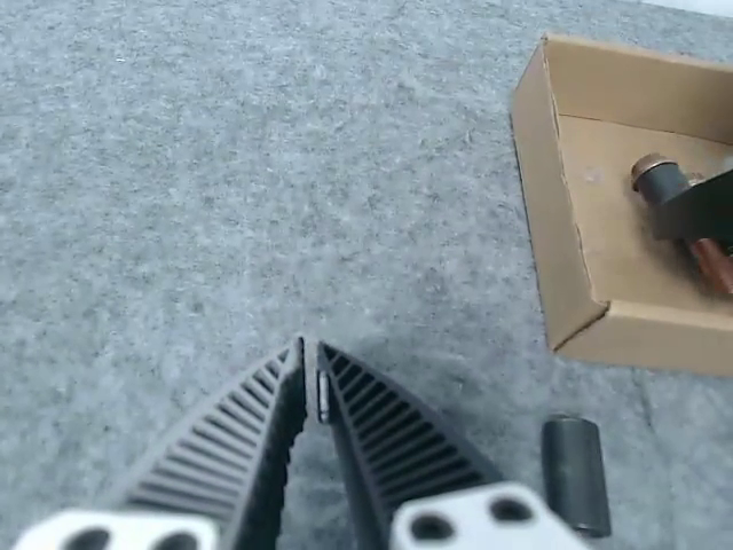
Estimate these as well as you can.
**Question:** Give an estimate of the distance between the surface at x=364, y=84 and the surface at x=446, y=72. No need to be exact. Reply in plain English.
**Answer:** 50 mm

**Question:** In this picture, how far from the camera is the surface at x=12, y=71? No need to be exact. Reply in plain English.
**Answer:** Around 254 mm.

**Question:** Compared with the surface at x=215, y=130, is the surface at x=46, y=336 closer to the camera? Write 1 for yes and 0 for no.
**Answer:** 1

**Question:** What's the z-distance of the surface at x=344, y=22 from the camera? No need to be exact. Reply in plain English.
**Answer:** 310 mm or so.

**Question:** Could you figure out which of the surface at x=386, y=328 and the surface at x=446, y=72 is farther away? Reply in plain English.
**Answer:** It's the surface at x=446, y=72.

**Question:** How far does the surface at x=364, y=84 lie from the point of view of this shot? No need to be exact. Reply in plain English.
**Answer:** Roughly 281 mm from the viewpoint.

